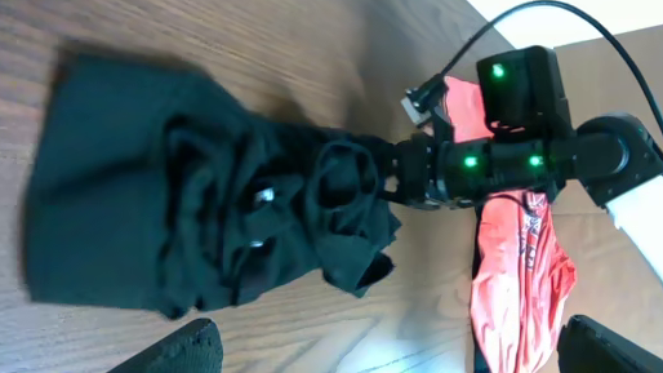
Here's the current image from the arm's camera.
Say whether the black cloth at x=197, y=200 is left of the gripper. Yes
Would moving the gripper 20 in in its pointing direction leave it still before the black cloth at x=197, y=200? No
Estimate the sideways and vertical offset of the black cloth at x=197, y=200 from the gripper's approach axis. 5.4 in to the left, 2.6 in down
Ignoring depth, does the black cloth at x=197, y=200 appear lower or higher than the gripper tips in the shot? Higher
